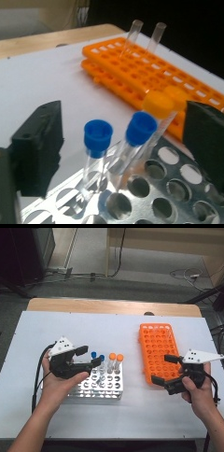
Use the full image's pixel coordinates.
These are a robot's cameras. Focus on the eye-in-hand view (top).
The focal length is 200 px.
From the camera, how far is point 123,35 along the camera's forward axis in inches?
23.09

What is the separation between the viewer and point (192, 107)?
99 millimetres

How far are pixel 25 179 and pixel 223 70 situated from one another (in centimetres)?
113.4

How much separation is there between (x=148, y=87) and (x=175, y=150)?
147mm

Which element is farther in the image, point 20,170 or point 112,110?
point 112,110

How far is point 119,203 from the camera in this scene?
14.0 centimetres

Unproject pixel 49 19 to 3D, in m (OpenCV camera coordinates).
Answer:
(-0.623, -0.932, 1.998)

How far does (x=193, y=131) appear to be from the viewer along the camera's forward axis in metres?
0.098

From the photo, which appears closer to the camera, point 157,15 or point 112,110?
point 112,110

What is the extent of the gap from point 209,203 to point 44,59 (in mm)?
349

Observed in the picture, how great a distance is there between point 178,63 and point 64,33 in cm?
30.7

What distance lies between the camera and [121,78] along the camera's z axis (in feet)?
1.044

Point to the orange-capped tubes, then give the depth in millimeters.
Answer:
(158, 103), 141 millimeters

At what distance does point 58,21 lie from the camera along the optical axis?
75.02 inches

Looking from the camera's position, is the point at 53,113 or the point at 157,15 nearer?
the point at 53,113

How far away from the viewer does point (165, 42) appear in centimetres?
121.2

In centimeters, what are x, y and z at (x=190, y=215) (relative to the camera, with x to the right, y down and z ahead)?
(5.6, 7.4, 14.7)

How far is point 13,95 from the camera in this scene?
0.292 meters
